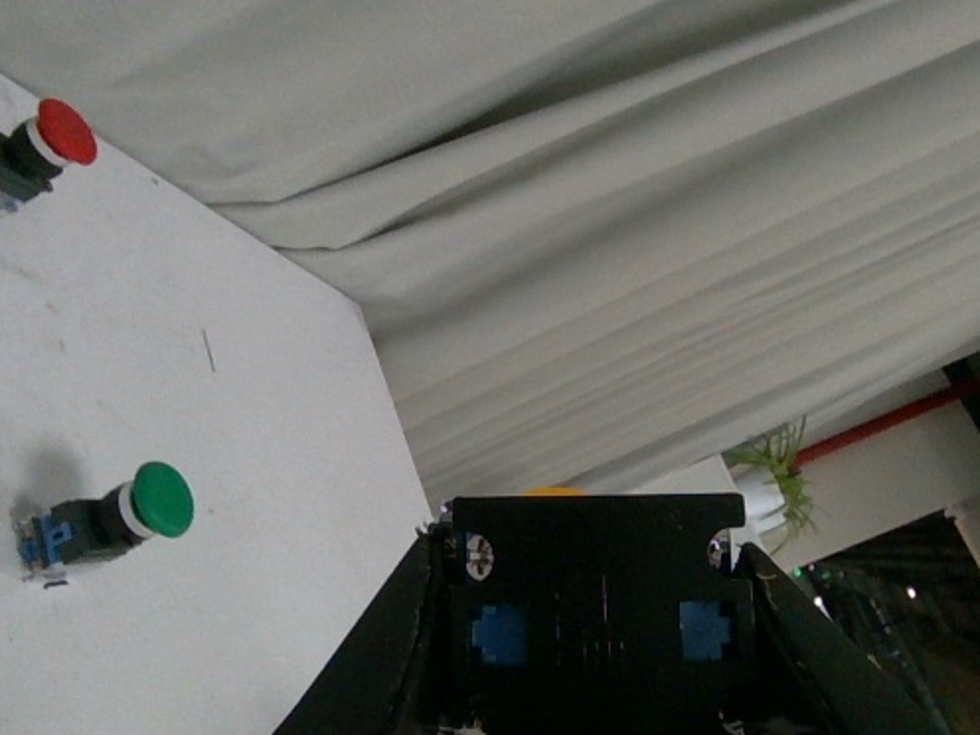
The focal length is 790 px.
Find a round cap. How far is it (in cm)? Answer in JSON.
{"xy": [161, 490], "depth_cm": 37.5}
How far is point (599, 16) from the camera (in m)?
0.618
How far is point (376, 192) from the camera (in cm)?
74.0
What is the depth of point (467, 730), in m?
0.081
